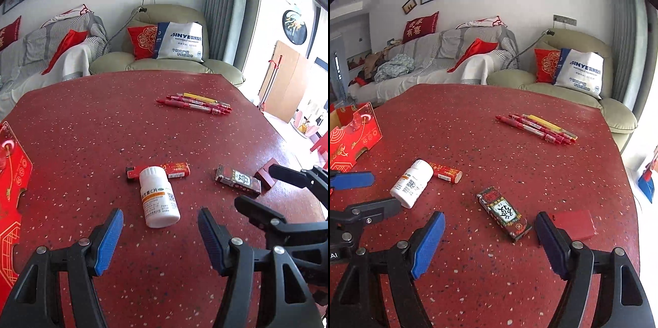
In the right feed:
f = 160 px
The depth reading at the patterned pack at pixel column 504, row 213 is 0.154m.
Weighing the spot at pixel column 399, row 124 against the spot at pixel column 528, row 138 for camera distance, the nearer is the spot at pixel column 528, row 138.
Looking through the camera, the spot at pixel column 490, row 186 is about 0.192m away.
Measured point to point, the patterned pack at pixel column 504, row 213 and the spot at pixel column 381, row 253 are 0.121m apart.
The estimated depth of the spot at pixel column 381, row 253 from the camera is 0.057m.
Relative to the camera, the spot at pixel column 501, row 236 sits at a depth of 0.146m.
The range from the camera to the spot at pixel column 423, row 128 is 0.299m.
